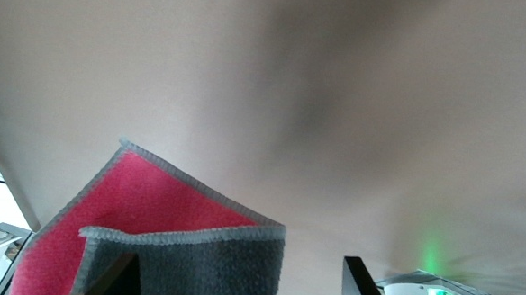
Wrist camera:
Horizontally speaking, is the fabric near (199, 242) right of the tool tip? No.
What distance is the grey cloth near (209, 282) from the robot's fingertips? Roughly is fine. 0.02 meters in a straight line.
